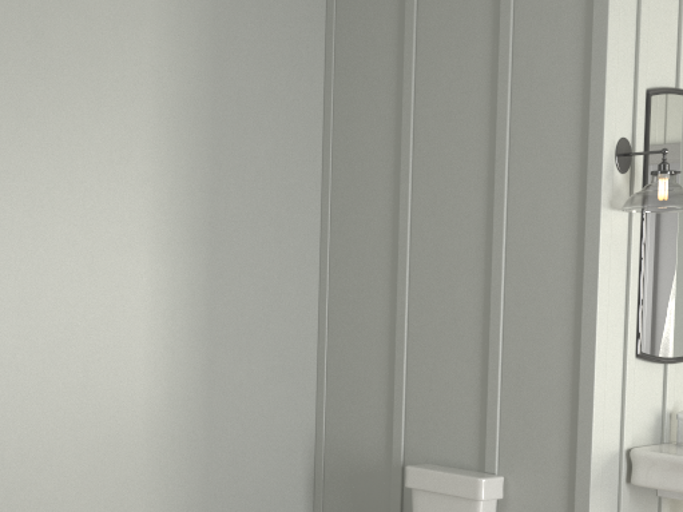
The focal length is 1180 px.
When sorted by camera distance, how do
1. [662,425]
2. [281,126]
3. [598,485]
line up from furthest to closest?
[281,126] > [662,425] > [598,485]

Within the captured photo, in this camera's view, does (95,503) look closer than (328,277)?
Yes

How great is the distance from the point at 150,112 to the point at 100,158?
26 cm

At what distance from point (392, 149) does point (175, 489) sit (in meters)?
1.44

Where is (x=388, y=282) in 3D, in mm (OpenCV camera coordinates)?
(164, 98, 4340)

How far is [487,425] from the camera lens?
4.00 meters

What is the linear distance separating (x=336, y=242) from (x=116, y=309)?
99 centimetres

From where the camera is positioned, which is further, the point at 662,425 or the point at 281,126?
the point at 281,126

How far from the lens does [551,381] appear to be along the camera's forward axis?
3859 mm

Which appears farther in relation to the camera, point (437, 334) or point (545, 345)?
point (437, 334)

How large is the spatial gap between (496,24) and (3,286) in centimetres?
182

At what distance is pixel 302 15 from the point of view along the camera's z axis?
451cm

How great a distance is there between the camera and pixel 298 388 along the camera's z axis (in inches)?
177

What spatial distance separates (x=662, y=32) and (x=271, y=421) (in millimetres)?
1849

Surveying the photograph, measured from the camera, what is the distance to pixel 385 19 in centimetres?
440

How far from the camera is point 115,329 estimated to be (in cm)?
387

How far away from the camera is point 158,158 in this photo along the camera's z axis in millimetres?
4013

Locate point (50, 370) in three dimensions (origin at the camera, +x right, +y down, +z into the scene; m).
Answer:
(-0.93, 0.36, 3.68)

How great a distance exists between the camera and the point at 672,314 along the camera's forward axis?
4.05m

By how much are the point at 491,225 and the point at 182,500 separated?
4.62ft

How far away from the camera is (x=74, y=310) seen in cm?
375

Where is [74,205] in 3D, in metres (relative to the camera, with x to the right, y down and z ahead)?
(-0.86, -0.17, 3.76)

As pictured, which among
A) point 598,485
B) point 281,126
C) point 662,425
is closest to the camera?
point 598,485
